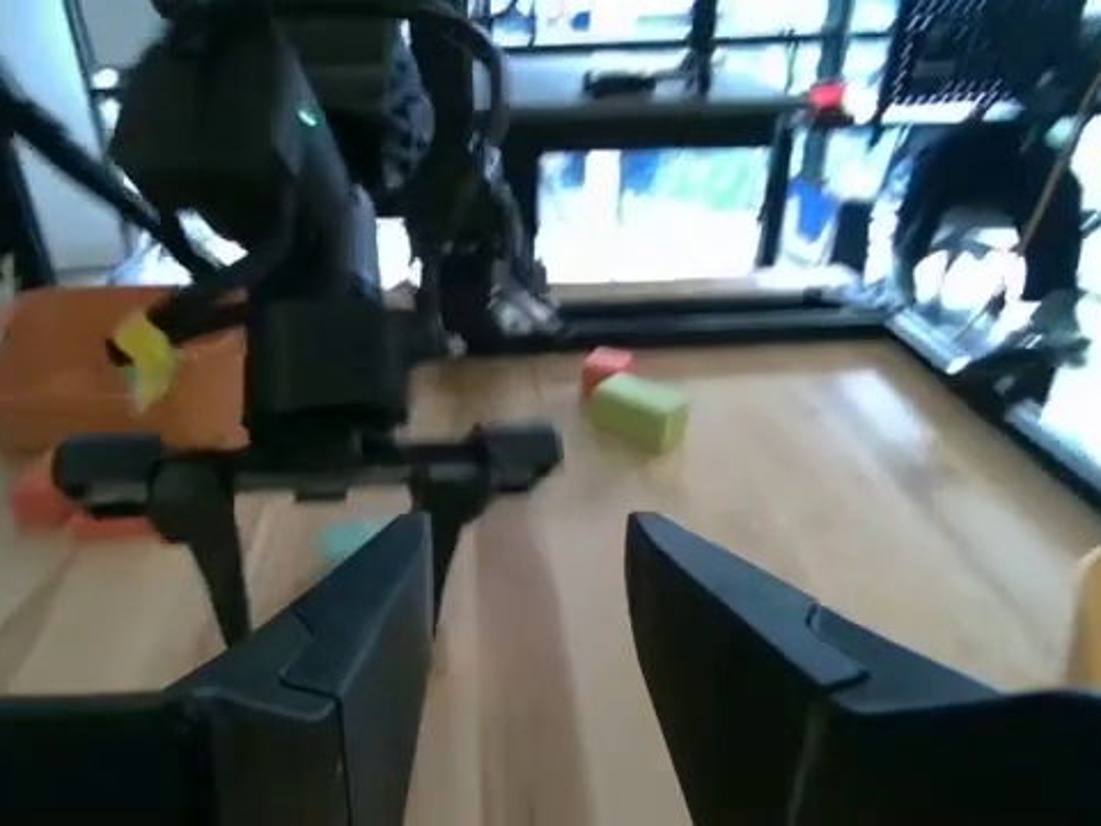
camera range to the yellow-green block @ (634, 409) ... 20 inches
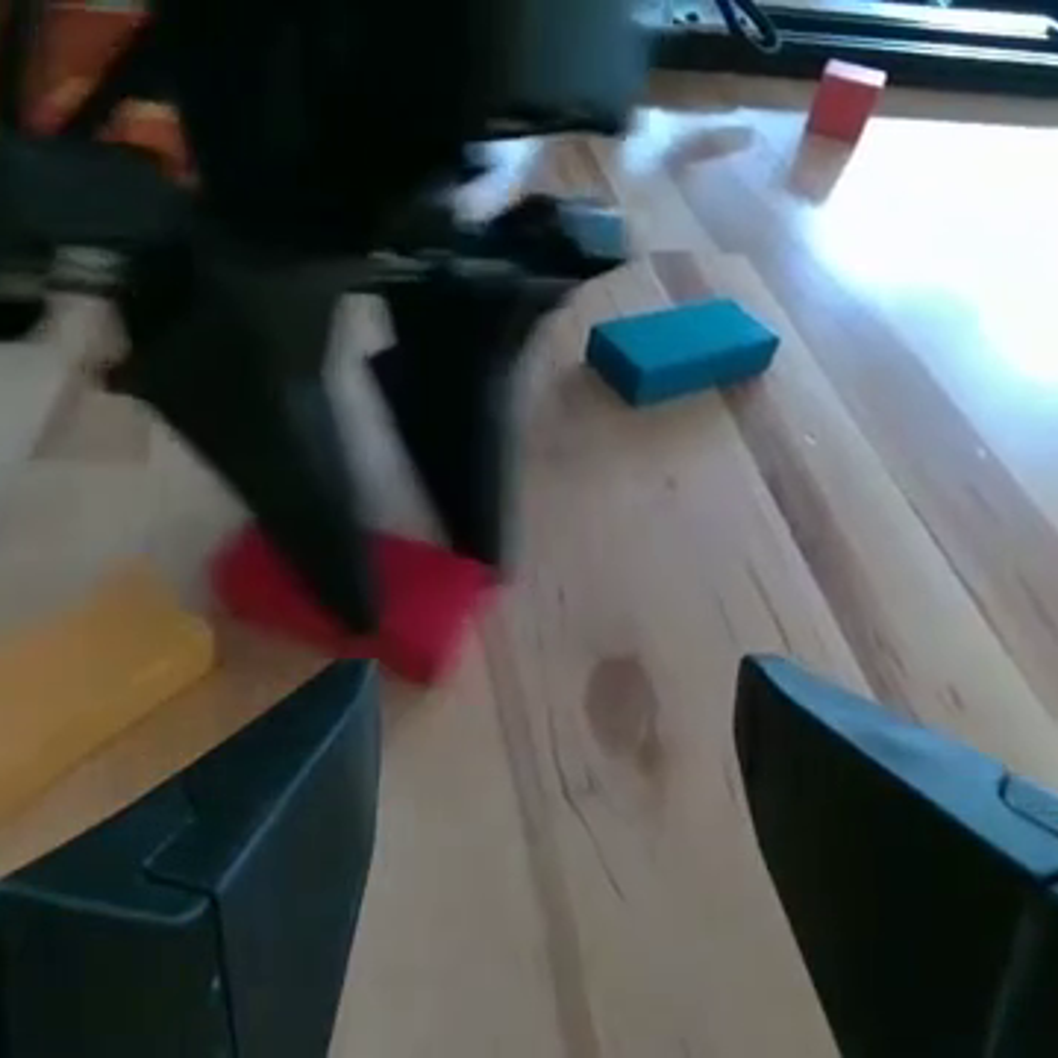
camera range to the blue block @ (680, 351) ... 12 inches
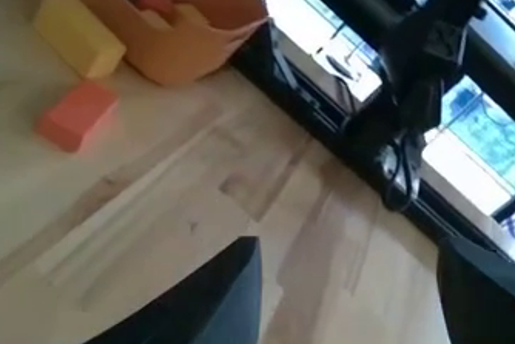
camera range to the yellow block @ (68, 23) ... 14 inches
